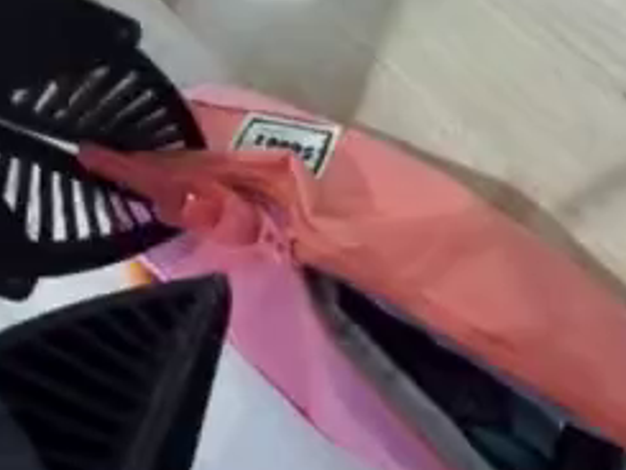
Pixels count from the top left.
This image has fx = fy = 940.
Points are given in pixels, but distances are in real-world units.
Between the spot at pixel 203,223 and the spot at pixel 44,210, what's the distance?
Around 4.7cm.
Camera distance of the spot at pixel 203,223?
Around 28.3cm.
From this vantage point, how far off is the spot at pixel 563,335?
Around 25.2cm.
The spot at pixel 44,210 — depth?
Around 28.9cm.
How distant is the spot at pixel 256,407 from the spot at pixel 568,70?
Around 18.0cm.
What depth does the camera see the spot at pixel 407,90 at?
Around 34.3cm.
Which of the spot at pixel 256,407 and the spot at pixel 599,376 is at the greater distance from the camera?
The spot at pixel 256,407.
